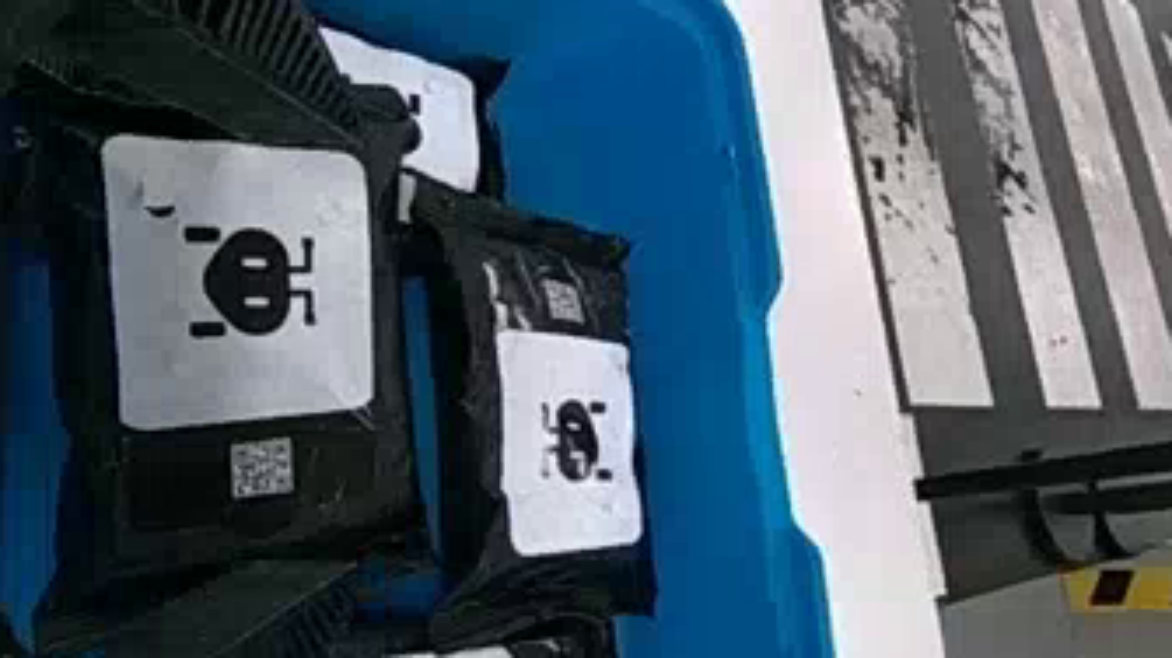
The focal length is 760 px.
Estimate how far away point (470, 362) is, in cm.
21.8
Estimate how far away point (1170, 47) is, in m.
4.406
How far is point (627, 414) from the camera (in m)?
0.258
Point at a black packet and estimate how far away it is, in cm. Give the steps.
Location: (544, 516)
Endpoints: (513, 211), (543, 619)
Apparent size = sqrt((543 - 513)^2 + (619 - 211)^2) = 409 px
Real size ≈ 12.6 cm
Depth = focal length * real size / apparent size = 760 * 12.6 / 409 = 23.4 cm
